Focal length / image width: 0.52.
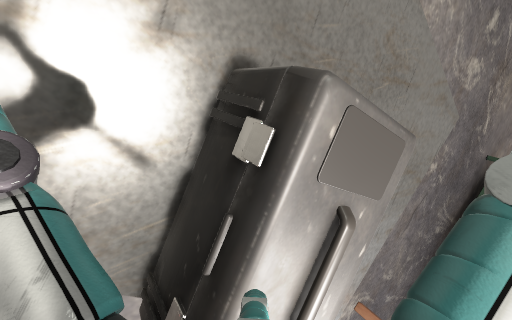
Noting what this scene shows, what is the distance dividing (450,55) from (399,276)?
7.433 feet

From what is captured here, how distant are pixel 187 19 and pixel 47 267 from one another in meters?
0.34

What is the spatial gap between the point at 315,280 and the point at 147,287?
0.842ft

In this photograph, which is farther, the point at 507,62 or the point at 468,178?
the point at 468,178

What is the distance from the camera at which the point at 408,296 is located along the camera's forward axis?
0.05 metres

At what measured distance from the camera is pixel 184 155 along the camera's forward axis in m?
0.38

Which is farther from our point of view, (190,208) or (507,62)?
(507,62)

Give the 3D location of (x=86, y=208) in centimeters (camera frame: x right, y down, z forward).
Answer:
(-20.1, 5.8, 32.7)

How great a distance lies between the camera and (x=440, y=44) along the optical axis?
6.761ft

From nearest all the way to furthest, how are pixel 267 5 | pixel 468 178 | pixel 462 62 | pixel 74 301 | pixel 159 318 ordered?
pixel 74 301 → pixel 159 318 → pixel 267 5 → pixel 462 62 → pixel 468 178

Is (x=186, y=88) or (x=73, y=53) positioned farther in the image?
(x=186, y=88)

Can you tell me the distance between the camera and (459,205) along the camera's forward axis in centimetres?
339.7

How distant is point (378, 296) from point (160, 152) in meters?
3.21

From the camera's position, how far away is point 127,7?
29.0 centimetres

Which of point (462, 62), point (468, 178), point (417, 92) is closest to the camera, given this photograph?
point (417, 92)

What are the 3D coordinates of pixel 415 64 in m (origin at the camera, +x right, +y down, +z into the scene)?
(0.354, -0.212, 0.611)

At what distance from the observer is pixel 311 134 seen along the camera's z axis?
0.24 meters

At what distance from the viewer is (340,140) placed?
0.26 m

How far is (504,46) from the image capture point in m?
2.70

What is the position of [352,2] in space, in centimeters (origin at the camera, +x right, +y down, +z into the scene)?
(16.0, -26.1, 45.7)

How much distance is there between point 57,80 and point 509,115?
15.080 feet

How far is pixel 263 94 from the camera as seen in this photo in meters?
0.29

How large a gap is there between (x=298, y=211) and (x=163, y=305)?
217mm
